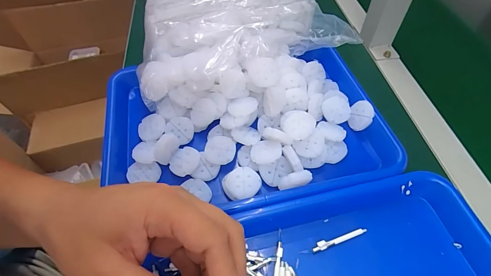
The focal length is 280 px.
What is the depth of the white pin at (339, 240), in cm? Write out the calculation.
Edge pixels: (312, 250), (365, 228)
Real span ≈ 5.8 cm
Span in pixels = √((365 − 312)² + (250 − 228)²) = 57 px
Distance from the camera = focal length × real span / span in pixels = 280 × 5.8 / 57 = 28.5 cm
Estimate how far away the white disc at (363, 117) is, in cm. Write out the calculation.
Edge pixels: (360, 100), (360, 130)
Real span ≈ 3.9 cm
Span in pixels = 130 − 100 = 30 px
Distance from the camera = focal length × real span / span in pixels = 280 × 3.9 / 30 = 36.4 cm
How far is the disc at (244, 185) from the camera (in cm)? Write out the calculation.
Edge pixels: (222, 183), (261, 183)
Real span ≈ 4.4 cm
Span in pixels = 261 − 222 = 39 px
Distance from the camera = focal length × real span / span in pixels = 280 × 4.4 / 39 = 31.6 cm
